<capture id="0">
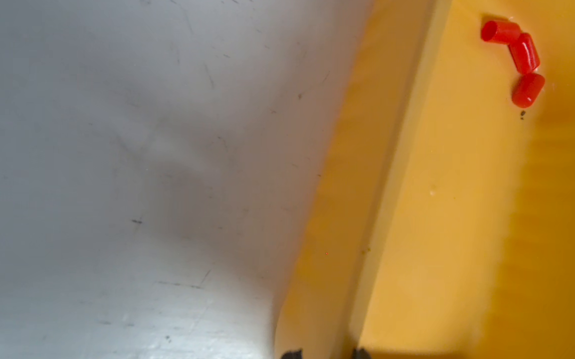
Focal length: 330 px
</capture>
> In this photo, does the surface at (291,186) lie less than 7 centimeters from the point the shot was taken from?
no
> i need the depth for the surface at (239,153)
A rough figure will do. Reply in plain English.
The surface at (239,153) appears at a camera distance of 14 centimeters.
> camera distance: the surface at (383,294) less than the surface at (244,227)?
no
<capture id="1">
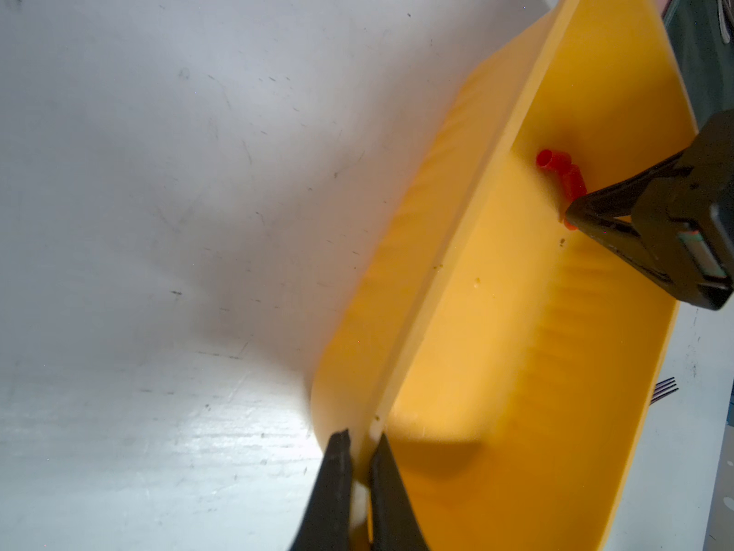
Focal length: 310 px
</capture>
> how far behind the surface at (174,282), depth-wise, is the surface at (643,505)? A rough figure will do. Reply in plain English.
Subtracting the depth of the surface at (174,282) from that of the surface at (643,505) gives 24 centimeters.
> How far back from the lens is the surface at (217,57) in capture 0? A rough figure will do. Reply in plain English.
The z-distance from the camera to the surface at (217,57) in capture 0 is 13 centimeters.
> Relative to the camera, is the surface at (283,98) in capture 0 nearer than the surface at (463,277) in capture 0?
yes
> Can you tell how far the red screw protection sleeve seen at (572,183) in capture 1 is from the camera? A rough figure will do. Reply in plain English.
The camera is separated from the red screw protection sleeve seen at (572,183) in capture 1 by 20 centimeters.
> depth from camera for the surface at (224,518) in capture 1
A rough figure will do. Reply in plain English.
Measured from the camera, the surface at (224,518) in capture 1 is 13 centimeters away.
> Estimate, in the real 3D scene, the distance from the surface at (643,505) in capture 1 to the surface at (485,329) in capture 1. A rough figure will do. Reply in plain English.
The direct distance between the surface at (643,505) in capture 1 and the surface at (485,329) in capture 1 works out to 35 centimeters.
